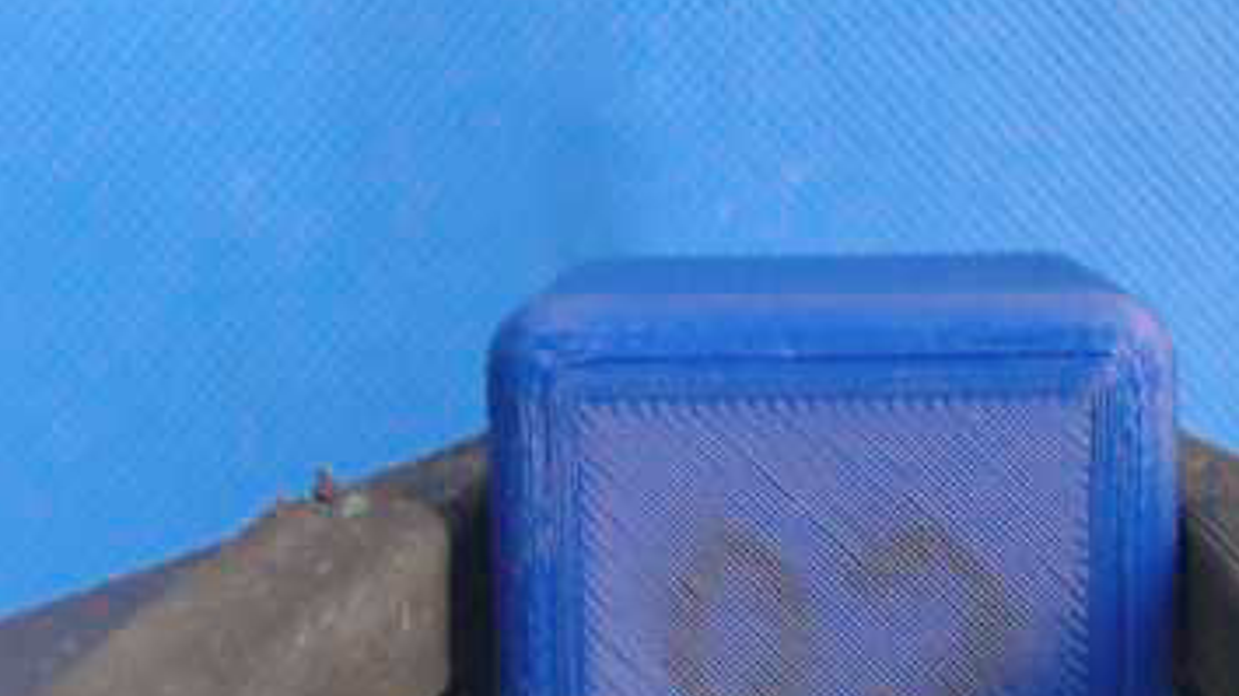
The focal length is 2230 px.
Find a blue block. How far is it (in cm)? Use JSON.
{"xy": [831, 599], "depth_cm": 12.4}
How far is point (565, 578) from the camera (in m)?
0.12
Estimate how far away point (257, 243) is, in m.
0.22
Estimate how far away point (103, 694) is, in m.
0.10
